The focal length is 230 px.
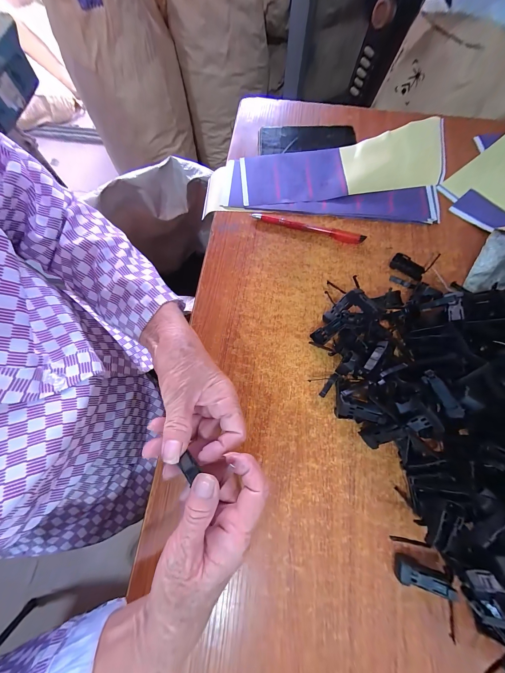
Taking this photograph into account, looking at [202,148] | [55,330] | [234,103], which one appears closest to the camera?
[55,330]

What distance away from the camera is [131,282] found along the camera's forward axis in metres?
0.23

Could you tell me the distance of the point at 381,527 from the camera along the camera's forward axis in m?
0.26

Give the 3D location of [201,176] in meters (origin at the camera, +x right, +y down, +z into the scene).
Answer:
(-0.108, -0.337, 0.493)

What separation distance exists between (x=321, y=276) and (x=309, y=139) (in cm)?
25.2

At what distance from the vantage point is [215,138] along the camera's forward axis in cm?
92.3

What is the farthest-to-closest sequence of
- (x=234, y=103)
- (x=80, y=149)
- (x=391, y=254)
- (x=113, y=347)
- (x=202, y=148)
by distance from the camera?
1. (x=80, y=149)
2. (x=202, y=148)
3. (x=234, y=103)
4. (x=391, y=254)
5. (x=113, y=347)

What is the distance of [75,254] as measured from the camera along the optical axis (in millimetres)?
237

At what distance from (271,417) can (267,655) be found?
0.22m

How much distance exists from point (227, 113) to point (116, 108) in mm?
374

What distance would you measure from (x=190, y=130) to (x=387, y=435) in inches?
43.15

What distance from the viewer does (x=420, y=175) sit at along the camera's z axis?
367mm

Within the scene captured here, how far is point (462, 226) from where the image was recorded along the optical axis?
0.36m

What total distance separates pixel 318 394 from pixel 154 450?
0.20 m

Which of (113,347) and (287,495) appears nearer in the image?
(287,495)

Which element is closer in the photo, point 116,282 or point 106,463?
point 116,282

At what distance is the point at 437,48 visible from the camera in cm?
43.8

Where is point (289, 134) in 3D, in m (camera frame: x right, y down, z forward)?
(0.065, -0.354, 0.408)

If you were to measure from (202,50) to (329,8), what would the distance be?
1.451ft

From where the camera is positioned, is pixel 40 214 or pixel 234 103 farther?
pixel 234 103

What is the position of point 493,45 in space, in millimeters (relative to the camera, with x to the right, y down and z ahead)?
(392, -472, 379)

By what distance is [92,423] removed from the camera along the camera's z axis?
268 mm

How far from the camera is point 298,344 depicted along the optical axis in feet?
1.04
